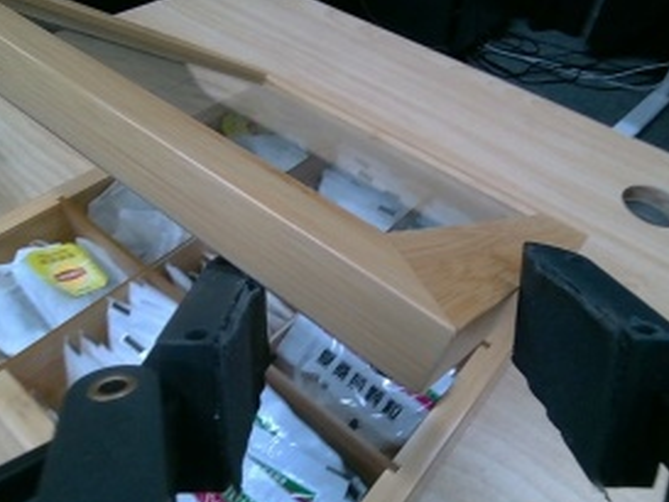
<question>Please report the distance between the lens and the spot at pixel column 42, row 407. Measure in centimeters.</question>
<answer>20.1 cm</answer>
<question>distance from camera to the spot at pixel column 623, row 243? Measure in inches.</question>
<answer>15.1 in</answer>
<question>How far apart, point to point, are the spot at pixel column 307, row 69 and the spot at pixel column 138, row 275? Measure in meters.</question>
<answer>0.340 m</answer>
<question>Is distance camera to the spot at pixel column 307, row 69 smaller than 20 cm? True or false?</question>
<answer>False</answer>
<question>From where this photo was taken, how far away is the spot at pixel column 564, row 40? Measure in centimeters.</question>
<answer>210.0 cm</answer>
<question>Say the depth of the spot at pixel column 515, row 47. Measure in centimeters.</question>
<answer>202.8 cm</answer>
